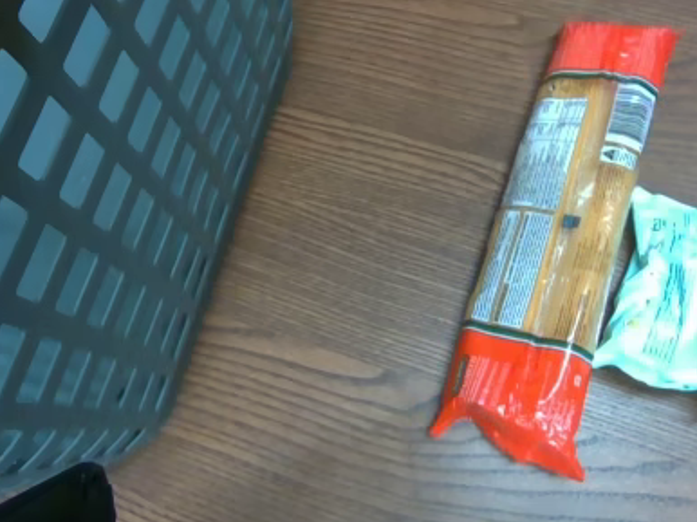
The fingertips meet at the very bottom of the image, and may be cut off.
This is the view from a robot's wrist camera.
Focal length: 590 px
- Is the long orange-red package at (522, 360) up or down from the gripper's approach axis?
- For pointing at the long orange-red package at (522, 360), the required vertical shift in the gripper's own frame is down.
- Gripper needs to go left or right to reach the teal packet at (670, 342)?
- The teal packet at (670, 342)? right.
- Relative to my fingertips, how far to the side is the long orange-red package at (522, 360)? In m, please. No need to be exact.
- For the long orange-red package at (522, 360): 0.06 meters right.
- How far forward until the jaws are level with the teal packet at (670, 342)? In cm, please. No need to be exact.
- Still 22 centimeters.
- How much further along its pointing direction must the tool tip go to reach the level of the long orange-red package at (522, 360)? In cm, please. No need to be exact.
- 21 centimeters ahead.
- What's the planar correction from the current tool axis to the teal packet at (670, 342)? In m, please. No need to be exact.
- To center the teal packet at (670, 342) on the tool axis, the gripper moves 0.15 meters right and 0.10 meters down.
